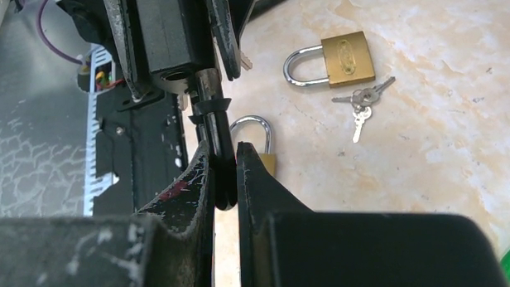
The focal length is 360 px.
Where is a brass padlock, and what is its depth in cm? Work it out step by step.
Pixel: (345, 48)
Edge pixels: (284, 73), (369, 55)
Size in pixels = sqrt((369 - 284)^2 + (73 - 55)^2) = 87 px
True size ≈ 9.9 cm
Depth = focal length * true size / size in pixels = 360 * 9.9 / 87 = 41.0 cm
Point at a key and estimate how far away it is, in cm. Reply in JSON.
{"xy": [362, 113], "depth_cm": 38.1}
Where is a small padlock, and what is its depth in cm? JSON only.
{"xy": [257, 119], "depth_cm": 41.2}
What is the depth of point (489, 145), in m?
0.33
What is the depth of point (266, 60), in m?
0.46
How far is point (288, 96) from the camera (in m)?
0.42
